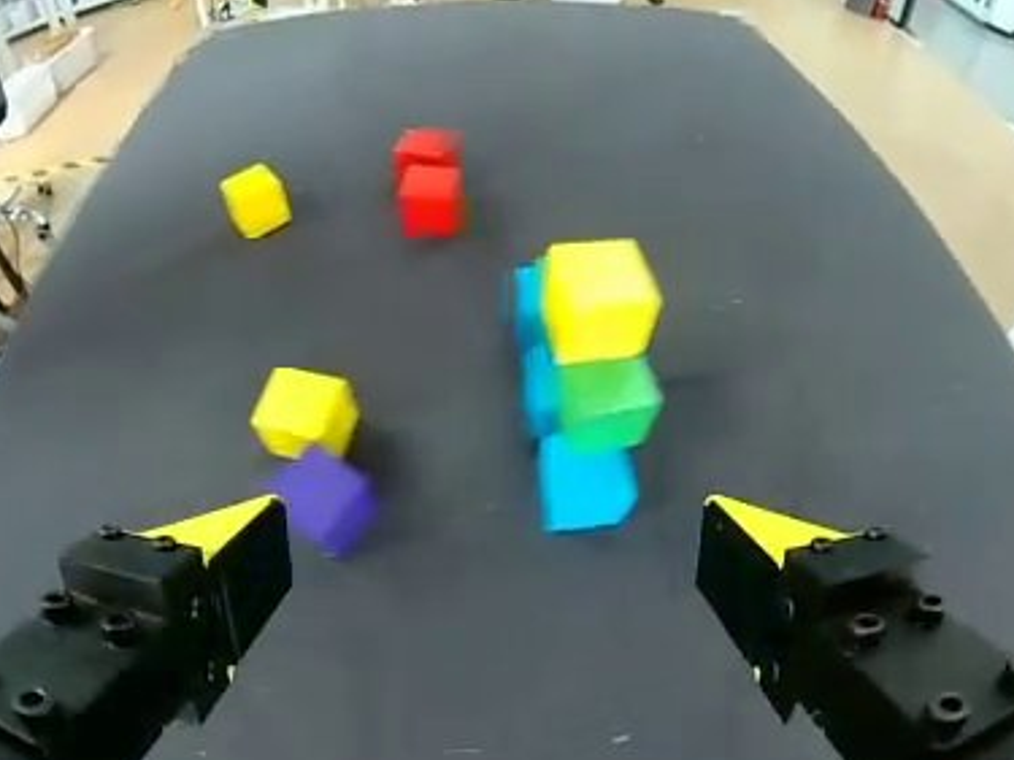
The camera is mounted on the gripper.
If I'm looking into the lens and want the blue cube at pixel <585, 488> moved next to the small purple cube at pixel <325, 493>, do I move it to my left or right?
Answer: right
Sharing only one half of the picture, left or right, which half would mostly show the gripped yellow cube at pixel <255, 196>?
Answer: left
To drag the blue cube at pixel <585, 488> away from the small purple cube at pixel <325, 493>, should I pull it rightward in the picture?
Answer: yes
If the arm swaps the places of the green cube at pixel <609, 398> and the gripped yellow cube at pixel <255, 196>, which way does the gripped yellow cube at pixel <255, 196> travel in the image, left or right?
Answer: right
